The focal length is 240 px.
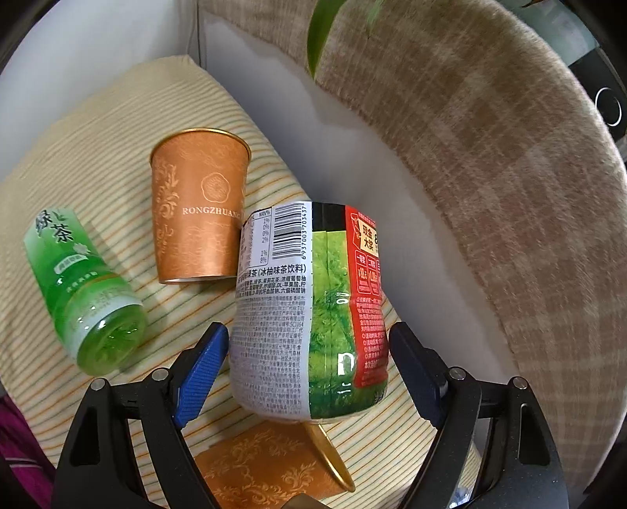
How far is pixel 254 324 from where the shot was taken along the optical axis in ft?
0.29

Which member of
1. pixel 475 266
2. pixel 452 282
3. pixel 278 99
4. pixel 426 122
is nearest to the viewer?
pixel 426 122

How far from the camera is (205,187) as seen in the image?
0.360ft

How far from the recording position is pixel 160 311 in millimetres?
143

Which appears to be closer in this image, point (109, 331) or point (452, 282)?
point (109, 331)

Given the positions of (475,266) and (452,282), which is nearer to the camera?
(475,266)

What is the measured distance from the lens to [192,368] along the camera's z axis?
72 mm

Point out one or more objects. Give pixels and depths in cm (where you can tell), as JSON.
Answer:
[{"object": "labelled green-and-red cup", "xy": [309, 312], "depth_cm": 8.5}, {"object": "clear green cup", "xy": [86, 289]}, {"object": "orange paper cup", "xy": [200, 210], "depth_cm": 10.9}]

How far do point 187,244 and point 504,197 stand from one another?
0.16 metres

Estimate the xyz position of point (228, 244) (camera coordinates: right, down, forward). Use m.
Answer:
(-0.041, -0.008, 0.119)

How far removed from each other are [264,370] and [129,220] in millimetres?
162

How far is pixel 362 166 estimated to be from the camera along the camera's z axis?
17.7 cm

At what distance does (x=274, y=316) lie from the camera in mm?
87

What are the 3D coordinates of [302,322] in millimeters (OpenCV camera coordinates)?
(-2, 22, 84)

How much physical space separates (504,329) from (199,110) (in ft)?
1.08

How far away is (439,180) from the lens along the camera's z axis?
125 millimetres

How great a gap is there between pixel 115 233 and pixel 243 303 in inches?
5.54

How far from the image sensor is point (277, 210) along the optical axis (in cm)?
10.2
